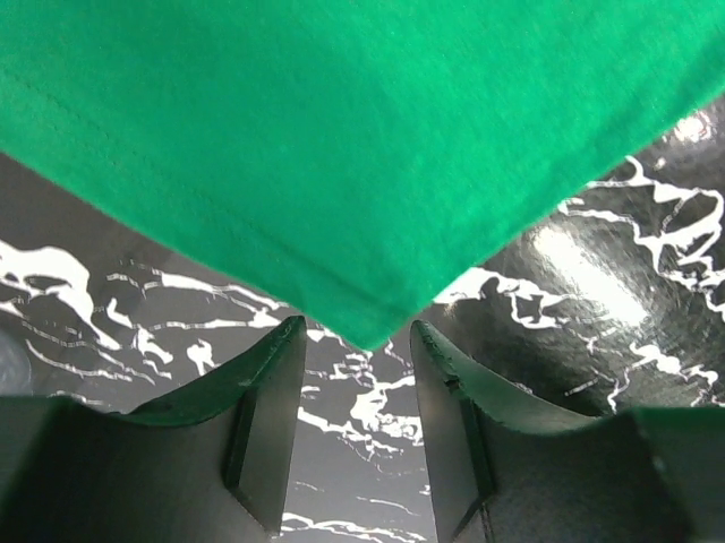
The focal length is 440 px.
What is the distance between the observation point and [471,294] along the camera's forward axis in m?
0.161

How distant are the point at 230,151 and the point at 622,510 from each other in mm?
113

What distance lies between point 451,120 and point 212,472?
3.87 inches

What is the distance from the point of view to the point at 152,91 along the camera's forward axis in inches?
4.26

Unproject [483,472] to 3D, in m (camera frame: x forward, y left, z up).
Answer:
(0.068, -0.018, -0.030)

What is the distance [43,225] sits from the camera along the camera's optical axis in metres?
0.134

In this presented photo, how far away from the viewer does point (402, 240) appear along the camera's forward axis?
0.139 meters

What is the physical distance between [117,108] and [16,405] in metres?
0.100

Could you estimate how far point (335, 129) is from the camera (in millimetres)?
116

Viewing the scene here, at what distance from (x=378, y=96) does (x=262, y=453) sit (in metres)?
0.088

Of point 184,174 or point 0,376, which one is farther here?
point 0,376

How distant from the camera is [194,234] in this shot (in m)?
0.133

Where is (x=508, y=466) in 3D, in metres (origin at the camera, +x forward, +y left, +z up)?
(0.057, -0.019, -0.025)

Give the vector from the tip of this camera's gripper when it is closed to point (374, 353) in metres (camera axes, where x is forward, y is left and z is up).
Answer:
(0.032, -0.006, -0.013)

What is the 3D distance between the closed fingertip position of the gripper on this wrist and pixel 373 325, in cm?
1.4

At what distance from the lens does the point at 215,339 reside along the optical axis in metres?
0.171

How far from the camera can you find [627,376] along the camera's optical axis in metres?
0.198

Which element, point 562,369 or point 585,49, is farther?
point 562,369

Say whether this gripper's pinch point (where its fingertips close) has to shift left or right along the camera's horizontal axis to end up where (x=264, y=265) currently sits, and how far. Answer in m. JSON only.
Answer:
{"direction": "left", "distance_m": 0.031}

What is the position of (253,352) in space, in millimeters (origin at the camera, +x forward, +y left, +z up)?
(109, 28, -19)

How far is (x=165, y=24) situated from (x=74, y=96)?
31 mm

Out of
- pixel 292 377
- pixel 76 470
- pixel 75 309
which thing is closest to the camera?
pixel 76 470

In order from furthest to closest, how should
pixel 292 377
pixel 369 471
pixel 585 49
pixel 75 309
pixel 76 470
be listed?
pixel 369 471 → pixel 75 309 → pixel 292 377 → pixel 585 49 → pixel 76 470

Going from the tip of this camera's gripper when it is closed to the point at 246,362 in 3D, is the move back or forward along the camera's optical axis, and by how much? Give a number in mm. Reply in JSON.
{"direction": "back", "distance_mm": 48}

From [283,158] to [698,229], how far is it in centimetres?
13.6

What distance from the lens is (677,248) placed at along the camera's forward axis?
0.491ft
